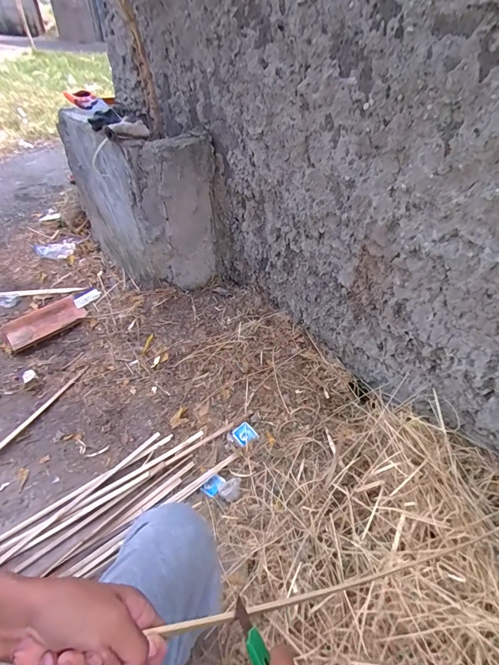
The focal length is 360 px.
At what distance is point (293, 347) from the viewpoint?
1.27m

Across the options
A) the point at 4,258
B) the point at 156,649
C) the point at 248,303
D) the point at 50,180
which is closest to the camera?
the point at 156,649

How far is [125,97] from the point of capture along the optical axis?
4.810ft

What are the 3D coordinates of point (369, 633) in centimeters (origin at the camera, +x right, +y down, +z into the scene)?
(23.2, 58.3, 69.8)

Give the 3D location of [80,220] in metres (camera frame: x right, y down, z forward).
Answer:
(-0.860, -0.569, 1.836)

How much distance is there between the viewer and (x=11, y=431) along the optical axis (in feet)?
3.70

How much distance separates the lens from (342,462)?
0.94 meters

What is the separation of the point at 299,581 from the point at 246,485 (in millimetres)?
259

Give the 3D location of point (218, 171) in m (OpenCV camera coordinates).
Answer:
(-0.109, -0.561, 1.253)

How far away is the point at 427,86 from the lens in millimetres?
697

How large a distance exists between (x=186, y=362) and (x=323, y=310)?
50.4 cm

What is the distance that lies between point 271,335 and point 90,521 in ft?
2.54

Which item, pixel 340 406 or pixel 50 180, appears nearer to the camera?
pixel 340 406

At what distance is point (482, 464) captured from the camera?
37.14 inches

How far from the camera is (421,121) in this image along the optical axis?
735 millimetres

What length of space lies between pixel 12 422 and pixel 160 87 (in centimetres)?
123.6

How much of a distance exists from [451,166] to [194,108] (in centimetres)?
86.6

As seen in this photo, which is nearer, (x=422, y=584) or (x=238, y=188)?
(x=422, y=584)

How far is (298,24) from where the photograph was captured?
32.09 inches

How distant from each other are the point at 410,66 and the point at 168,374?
1043 mm

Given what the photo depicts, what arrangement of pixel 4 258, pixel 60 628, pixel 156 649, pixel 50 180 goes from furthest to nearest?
pixel 50 180
pixel 4 258
pixel 156 649
pixel 60 628

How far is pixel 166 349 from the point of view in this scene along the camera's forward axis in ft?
4.27

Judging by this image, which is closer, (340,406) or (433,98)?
(433,98)
